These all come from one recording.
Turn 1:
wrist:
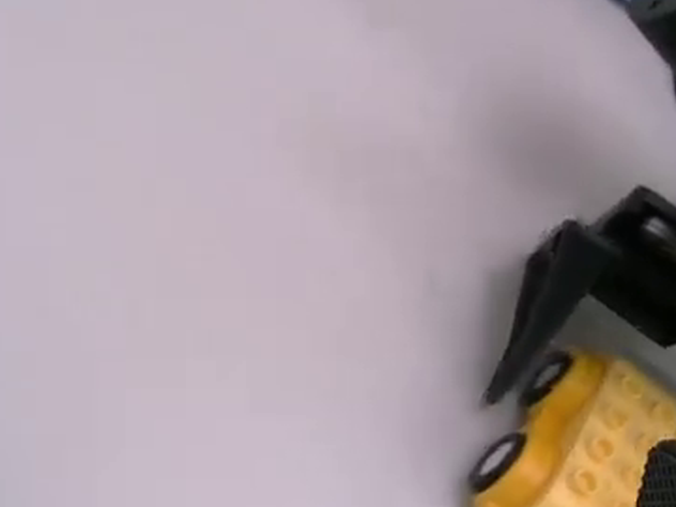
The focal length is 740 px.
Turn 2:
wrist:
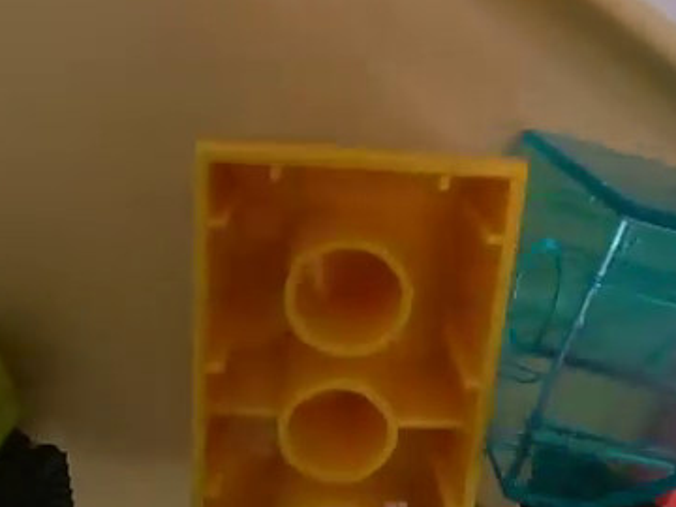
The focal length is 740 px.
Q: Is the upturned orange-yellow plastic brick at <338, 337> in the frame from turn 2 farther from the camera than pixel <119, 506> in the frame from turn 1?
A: no
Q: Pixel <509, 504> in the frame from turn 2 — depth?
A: 4.3 inches
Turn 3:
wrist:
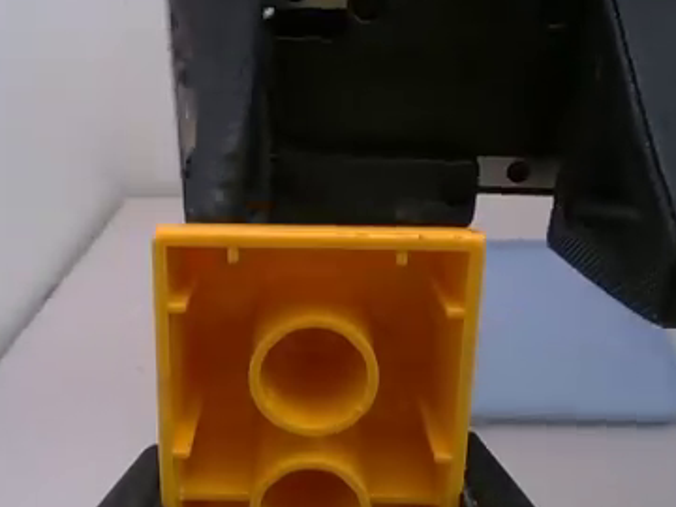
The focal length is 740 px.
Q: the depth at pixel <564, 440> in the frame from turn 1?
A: 11.0 inches
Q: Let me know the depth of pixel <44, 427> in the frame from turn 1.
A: 9.6 inches
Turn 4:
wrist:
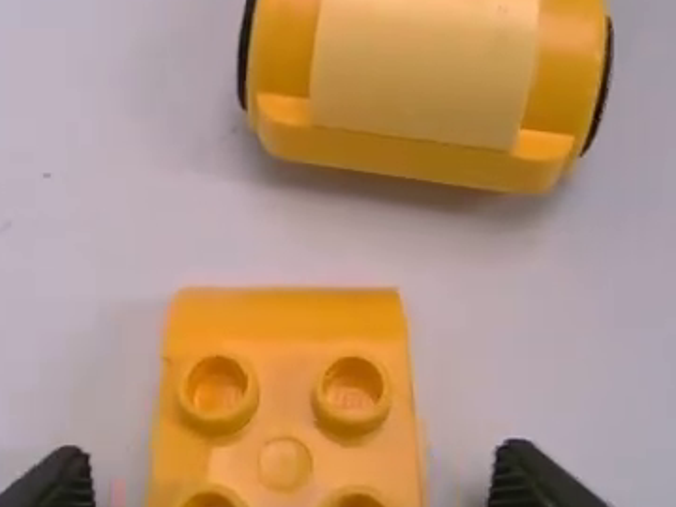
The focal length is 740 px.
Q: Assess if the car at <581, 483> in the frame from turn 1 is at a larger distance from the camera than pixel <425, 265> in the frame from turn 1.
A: no
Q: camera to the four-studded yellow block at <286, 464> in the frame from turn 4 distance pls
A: 3.4 inches
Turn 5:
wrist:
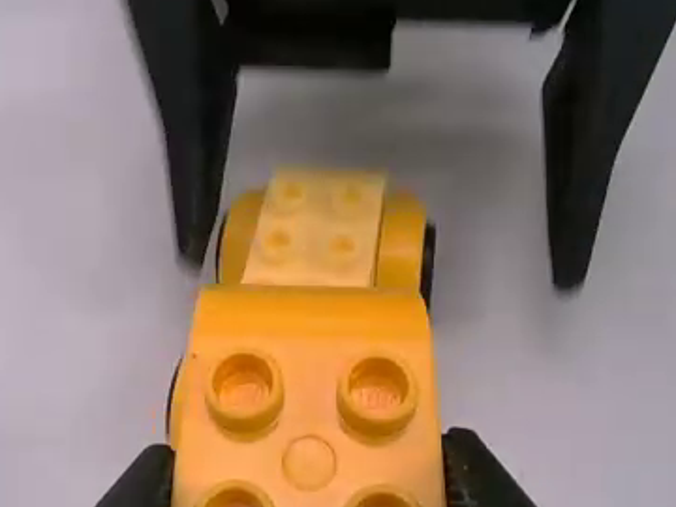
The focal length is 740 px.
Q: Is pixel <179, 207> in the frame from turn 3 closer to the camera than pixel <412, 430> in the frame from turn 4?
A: no
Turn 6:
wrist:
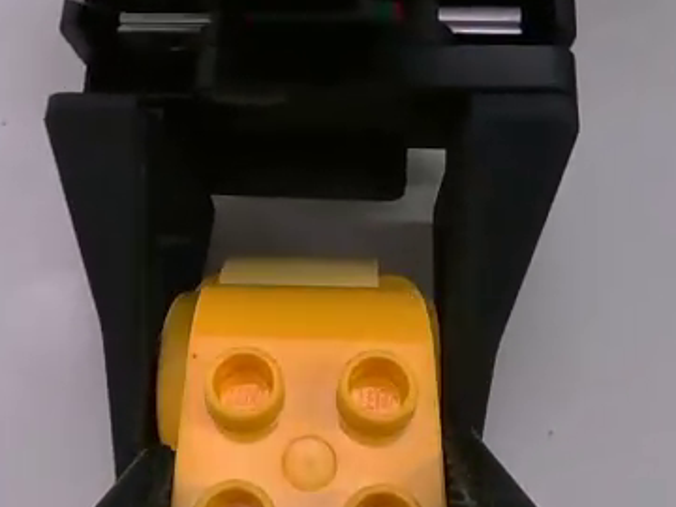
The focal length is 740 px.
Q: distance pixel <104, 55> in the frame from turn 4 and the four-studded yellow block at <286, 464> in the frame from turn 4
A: 4.0 inches
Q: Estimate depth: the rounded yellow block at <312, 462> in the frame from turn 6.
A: 3.5 inches
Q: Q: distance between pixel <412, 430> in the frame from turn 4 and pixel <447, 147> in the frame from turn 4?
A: 1.8 inches
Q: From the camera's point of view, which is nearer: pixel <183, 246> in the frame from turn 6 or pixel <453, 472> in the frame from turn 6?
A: pixel <453, 472> in the frame from turn 6
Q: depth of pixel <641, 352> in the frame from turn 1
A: 14.1 inches
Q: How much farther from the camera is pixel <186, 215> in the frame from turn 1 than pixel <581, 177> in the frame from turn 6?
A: 3.6 inches
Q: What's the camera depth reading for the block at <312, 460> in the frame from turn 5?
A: 3.5 inches
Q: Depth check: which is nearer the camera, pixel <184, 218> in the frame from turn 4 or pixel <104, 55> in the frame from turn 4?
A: pixel <184, 218> in the frame from turn 4
